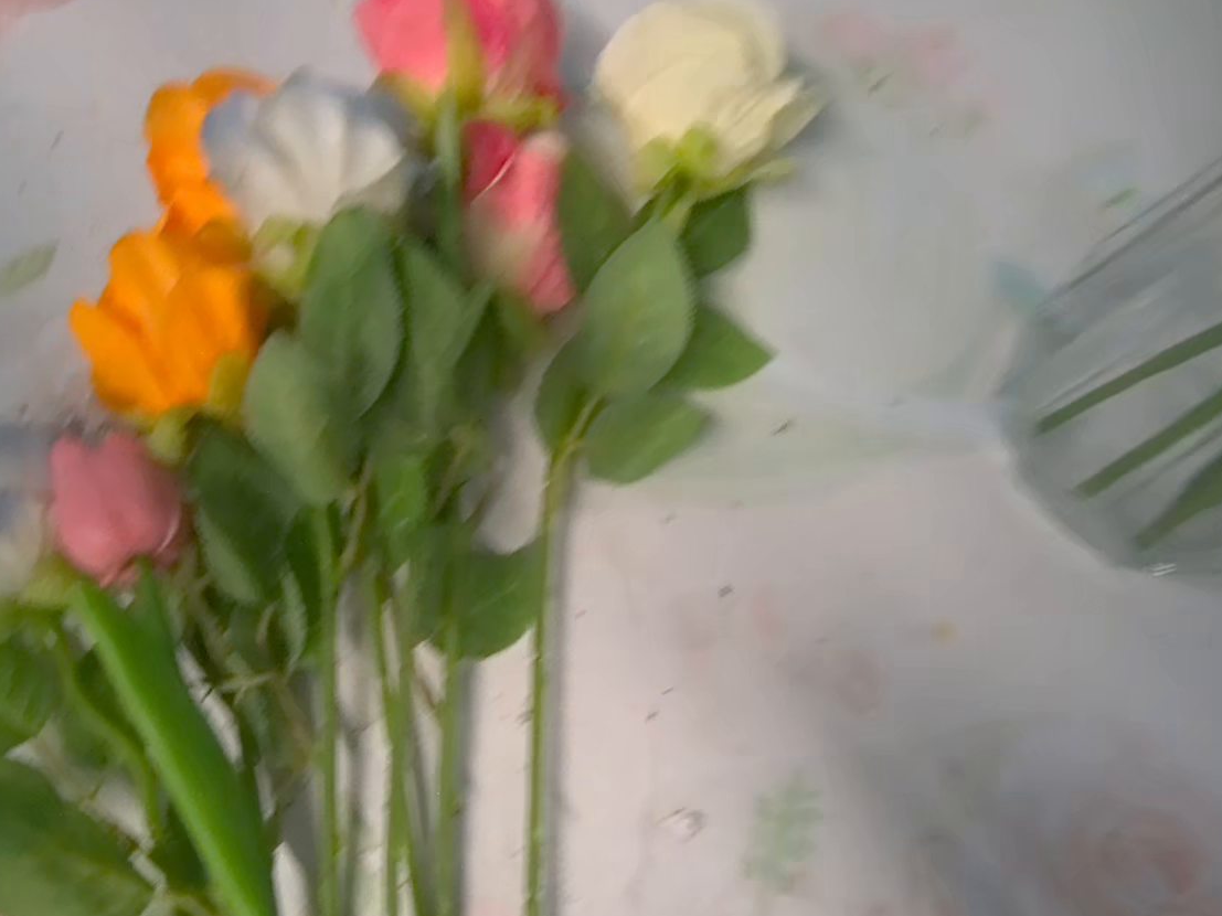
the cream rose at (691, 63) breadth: 6 cm
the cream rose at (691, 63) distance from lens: 26 cm
